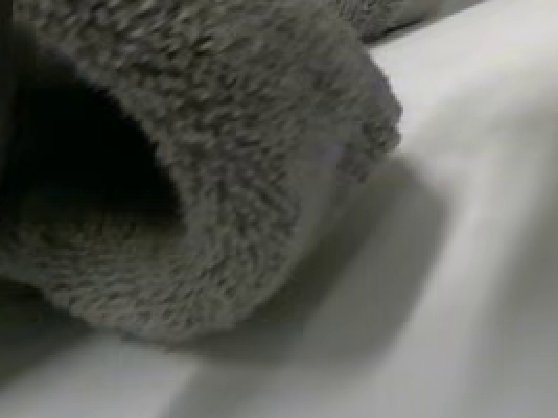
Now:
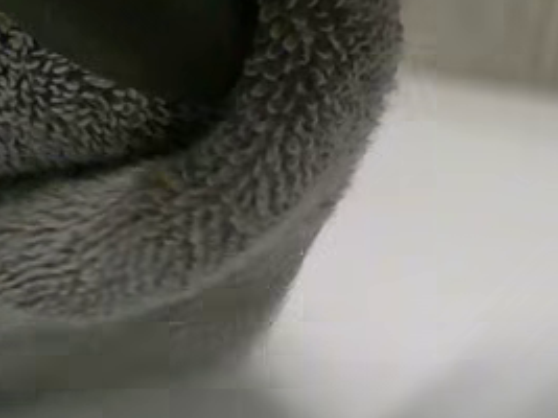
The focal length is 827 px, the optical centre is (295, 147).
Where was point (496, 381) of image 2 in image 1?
out of view
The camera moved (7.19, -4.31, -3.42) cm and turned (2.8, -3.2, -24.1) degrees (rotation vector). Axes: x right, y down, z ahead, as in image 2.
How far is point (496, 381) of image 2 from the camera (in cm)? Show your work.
Match in image 1: out of view, so can't triangulate
Depth: about 26.6 cm
